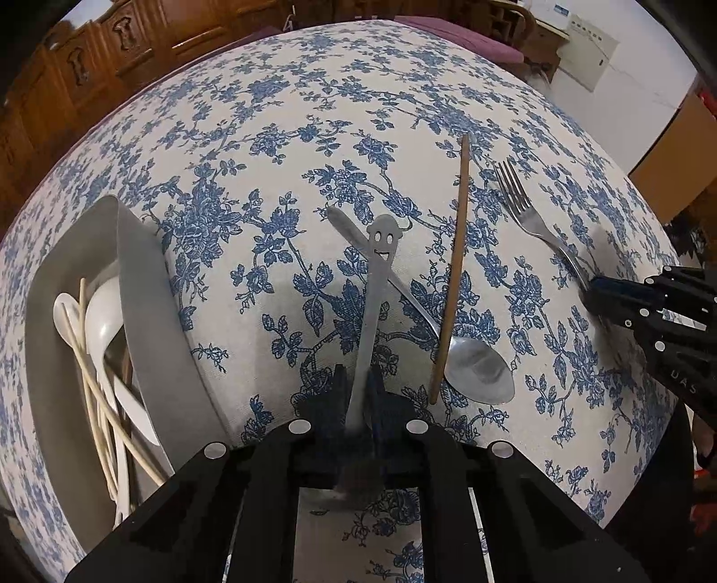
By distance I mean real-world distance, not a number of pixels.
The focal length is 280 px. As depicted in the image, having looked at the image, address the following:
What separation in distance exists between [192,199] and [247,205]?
53 millimetres

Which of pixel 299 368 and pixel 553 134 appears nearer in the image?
pixel 299 368

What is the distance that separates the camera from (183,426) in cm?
8.6

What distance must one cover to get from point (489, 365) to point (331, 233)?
0.115 m

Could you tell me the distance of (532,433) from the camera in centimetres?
11.9

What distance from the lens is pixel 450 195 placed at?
0.168 metres

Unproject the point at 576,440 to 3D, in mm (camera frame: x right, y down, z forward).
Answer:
(135, 83, 114)

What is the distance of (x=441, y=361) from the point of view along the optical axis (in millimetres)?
131

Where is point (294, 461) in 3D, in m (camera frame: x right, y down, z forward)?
(-0.018, 0.045, 0.069)

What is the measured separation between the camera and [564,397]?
0.408 ft

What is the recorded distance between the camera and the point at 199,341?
0.135m

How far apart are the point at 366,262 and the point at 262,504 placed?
0.415 ft

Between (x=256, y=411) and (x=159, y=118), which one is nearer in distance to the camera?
(x=256, y=411)

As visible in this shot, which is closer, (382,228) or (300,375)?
(300,375)

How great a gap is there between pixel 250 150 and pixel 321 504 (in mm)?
244

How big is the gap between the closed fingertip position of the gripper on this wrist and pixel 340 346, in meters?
0.017

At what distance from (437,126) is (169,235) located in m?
0.232

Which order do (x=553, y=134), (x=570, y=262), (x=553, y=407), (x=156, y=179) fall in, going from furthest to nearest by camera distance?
1. (x=553, y=134)
2. (x=156, y=179)
3. (x=570, y=262)
4. (x=553, y=407)

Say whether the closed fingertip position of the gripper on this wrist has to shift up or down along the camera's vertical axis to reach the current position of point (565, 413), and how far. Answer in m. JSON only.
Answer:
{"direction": "down", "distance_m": 0.030}

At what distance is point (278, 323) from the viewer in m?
0.139

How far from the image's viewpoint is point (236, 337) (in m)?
0.136

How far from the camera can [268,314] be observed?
0.461 feet

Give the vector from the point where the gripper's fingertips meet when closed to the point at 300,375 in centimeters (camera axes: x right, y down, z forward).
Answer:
(-2.8, 0.0, 0.0)

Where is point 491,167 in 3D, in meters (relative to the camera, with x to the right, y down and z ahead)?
(0.106, -0.109, 0.181)

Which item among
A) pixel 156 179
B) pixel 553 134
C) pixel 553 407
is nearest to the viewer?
pixel 553 407

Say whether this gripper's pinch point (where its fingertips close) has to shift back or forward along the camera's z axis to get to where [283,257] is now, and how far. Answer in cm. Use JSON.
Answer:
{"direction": "forward", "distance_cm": 2.1}

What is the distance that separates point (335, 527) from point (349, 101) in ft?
1.047
